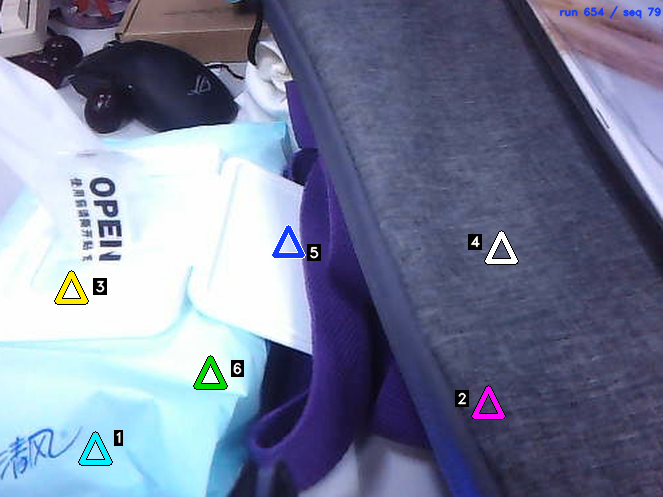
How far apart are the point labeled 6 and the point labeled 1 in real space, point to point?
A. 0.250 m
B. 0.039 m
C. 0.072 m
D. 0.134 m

B

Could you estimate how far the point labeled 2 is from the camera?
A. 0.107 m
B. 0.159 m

B

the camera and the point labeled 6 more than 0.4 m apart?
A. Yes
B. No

B

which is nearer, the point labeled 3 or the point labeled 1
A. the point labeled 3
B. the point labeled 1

B

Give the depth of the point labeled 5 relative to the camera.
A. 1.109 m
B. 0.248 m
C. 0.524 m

B

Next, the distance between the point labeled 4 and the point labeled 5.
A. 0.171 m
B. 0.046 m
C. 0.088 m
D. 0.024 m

C

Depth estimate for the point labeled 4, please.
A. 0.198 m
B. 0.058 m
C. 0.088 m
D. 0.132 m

A

